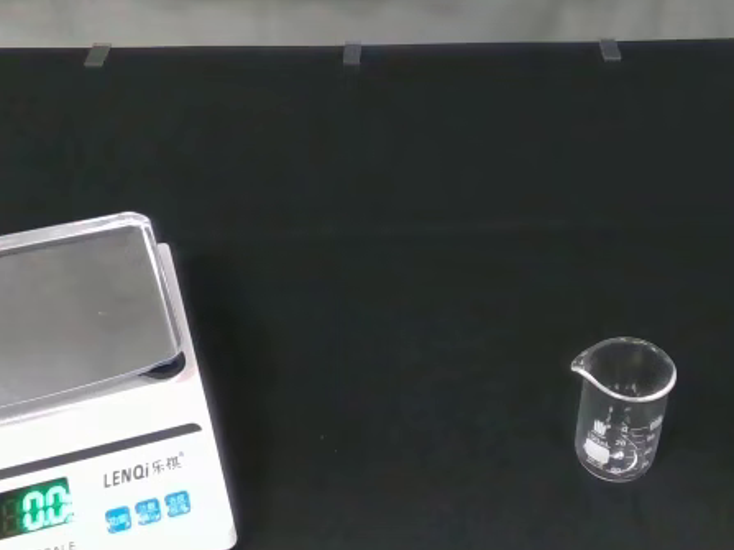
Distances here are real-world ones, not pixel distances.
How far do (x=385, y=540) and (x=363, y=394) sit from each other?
0.382ft

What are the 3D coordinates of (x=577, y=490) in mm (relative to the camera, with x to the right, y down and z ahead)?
(128, 131, 605)

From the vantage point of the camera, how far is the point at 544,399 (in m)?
0.662

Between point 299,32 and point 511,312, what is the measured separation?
0.720 meters

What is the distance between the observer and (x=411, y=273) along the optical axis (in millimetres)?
766

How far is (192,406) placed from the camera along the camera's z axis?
60.9cm

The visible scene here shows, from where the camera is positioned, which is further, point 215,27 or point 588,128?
point 215,27

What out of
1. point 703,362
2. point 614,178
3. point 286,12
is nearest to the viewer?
point 703,362

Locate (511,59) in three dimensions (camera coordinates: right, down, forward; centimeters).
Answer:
(14.7, -21.9, 101.3)

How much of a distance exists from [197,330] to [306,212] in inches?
6.11

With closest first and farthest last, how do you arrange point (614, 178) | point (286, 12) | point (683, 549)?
1. point (683, 549)
2. point (614, 178)
3. point (286, 12)

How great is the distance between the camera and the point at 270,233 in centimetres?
80.8

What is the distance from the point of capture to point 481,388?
0.672 m

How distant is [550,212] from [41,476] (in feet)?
1.449

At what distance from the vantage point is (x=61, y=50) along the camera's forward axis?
105.5 centimetres

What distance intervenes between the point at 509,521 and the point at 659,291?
0.241m

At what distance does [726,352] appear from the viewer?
27.14 inches

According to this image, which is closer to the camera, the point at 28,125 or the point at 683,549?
the point at 683,549

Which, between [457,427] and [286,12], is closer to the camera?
[457,427]

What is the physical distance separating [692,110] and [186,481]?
0.598m

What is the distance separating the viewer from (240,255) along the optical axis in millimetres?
790

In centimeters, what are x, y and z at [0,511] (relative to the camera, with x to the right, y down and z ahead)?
(-20.2, 13.1, 57.2)

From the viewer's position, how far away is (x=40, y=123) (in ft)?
3.091
